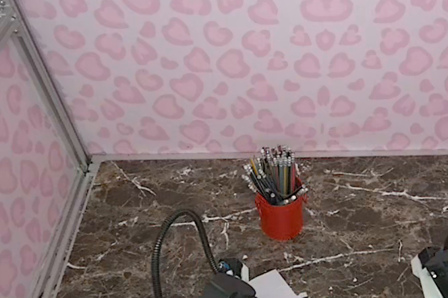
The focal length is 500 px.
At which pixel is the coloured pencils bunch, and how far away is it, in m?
(274, 172), 0.992 m
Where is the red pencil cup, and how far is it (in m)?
(283, 222), 1.052 m
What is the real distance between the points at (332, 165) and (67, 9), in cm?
64.8
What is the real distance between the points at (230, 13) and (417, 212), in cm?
57.5
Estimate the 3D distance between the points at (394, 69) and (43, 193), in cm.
81.6
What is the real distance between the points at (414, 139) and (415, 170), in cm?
8.8
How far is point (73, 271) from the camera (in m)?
1.032
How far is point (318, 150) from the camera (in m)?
1.263
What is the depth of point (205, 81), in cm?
111.0
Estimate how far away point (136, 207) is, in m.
1.134
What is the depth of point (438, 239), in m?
1.070
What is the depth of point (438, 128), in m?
1.226
